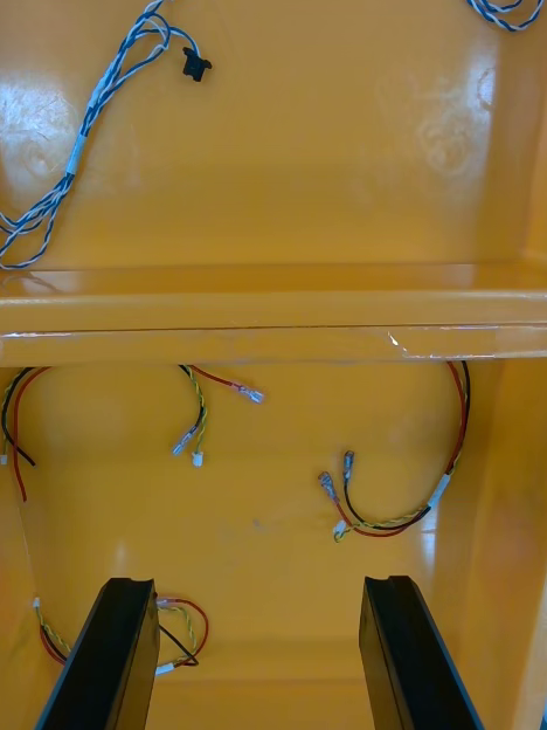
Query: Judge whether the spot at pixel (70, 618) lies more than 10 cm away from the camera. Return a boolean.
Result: true
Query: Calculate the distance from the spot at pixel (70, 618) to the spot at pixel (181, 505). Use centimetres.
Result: 12.5 cm
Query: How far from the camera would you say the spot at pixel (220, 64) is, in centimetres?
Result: 21.9 cm
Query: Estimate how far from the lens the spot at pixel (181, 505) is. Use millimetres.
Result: 293 mm
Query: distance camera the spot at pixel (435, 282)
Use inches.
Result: 8.3 in
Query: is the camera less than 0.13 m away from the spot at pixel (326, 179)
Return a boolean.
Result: false
